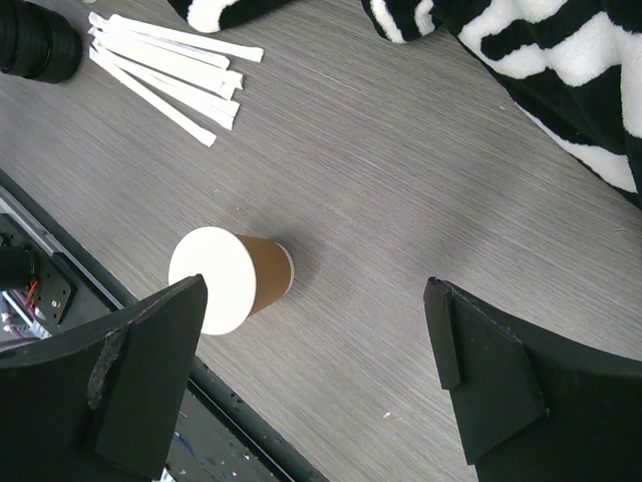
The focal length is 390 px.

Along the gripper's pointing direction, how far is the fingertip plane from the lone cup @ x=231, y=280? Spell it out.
ninety-three millimetres
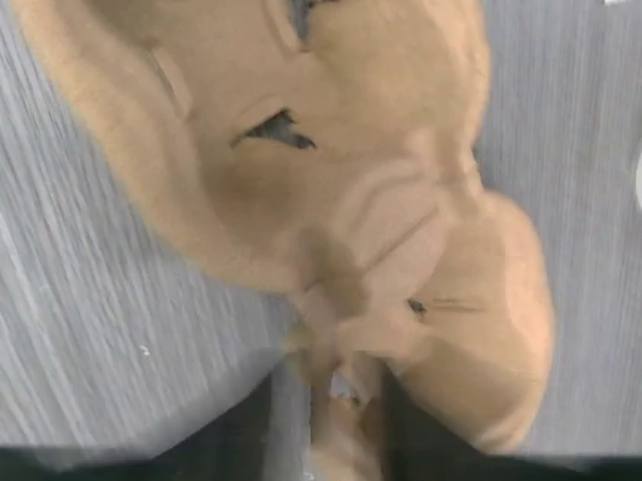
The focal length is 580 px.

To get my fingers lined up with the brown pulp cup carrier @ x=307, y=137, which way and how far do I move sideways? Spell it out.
left: six millimetres
